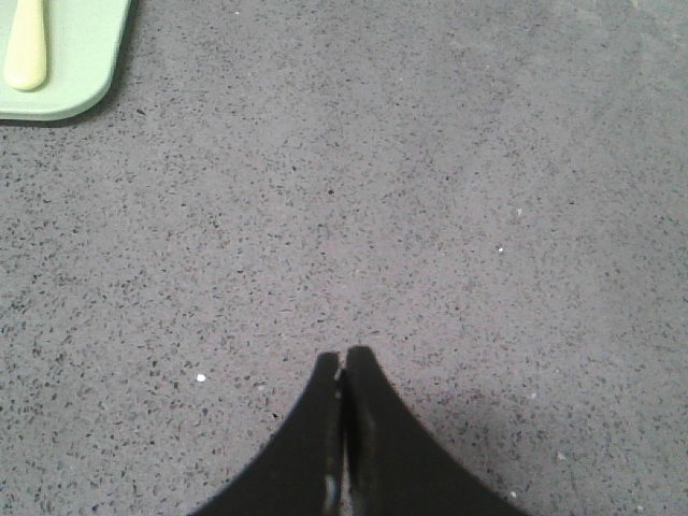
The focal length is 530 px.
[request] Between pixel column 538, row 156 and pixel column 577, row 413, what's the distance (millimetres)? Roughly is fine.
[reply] 162
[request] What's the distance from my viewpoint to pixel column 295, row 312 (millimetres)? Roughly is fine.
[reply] 266
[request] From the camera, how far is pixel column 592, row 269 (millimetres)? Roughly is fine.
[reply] 301
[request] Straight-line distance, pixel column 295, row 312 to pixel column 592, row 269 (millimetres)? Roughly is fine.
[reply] 170
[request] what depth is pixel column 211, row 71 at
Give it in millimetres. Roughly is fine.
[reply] 346
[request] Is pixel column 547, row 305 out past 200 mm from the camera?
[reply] Yes.
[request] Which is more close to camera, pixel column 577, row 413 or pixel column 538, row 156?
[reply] pixel column 577, row 413
